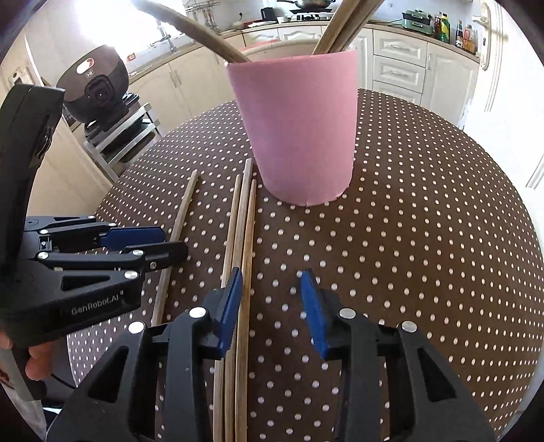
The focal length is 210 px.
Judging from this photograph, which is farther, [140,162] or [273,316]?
[140,162]

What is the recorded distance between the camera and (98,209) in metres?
0.220

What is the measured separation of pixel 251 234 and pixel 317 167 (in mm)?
65

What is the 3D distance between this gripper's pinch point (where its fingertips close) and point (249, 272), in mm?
16

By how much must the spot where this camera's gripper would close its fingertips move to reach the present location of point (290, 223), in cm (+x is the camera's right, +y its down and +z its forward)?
(1.3, -3.6, 2.1)

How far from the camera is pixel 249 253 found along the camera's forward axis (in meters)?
0.141

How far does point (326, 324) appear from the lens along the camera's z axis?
0.241 feet

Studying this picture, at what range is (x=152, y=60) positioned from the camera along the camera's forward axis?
50.50 inches

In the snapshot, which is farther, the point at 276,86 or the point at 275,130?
the point at 275,130

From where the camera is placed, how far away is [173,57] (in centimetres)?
102.8

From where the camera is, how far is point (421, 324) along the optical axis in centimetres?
9.3

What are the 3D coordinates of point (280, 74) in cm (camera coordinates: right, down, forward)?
(0.4, -6.8, 8.0)

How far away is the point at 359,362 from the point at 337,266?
0.080 metres

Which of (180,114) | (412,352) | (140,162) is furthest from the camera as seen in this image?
(180,114)

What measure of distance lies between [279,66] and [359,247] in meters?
0.116

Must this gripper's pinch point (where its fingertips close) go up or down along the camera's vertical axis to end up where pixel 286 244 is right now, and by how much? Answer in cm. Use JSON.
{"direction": "up", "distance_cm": 2.2}

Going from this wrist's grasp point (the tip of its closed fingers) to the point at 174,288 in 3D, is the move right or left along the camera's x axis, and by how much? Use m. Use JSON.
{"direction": "left", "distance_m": 0.071}

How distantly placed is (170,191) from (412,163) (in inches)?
9.50

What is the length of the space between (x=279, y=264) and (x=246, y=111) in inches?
3.82

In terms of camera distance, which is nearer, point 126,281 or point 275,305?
point 126,281

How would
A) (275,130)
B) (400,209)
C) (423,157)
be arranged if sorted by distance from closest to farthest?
(275,130) < (400,209) < (423,157)

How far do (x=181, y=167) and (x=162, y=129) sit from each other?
0.689 metres

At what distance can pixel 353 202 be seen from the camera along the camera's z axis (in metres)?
0.151

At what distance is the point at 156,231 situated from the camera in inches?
5.97

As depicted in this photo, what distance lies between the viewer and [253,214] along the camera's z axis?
0.522 ft

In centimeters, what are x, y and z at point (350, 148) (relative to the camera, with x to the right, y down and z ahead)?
(5.3, -5.0, 12.9)

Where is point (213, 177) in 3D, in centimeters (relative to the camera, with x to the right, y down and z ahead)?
(-5.6, -4.4, 19.6)
